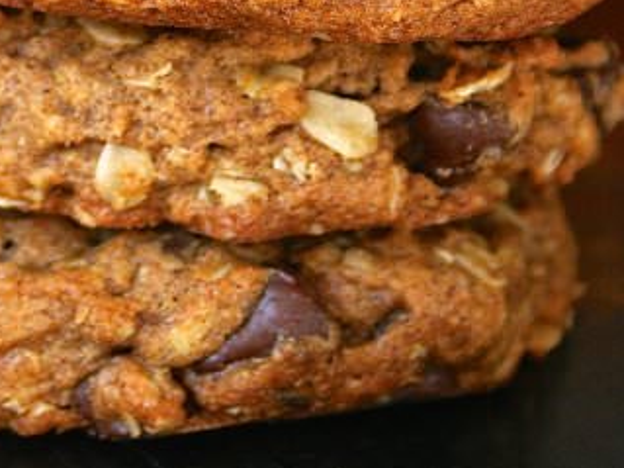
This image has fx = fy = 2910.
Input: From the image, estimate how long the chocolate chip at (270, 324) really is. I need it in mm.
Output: 12 millimeters.
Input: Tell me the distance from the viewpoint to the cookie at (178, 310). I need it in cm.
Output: 25.4 centimeters.
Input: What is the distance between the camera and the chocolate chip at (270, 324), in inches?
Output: 10.0 inches.
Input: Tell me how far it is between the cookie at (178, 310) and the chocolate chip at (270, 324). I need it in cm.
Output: 0.8 centimeters.
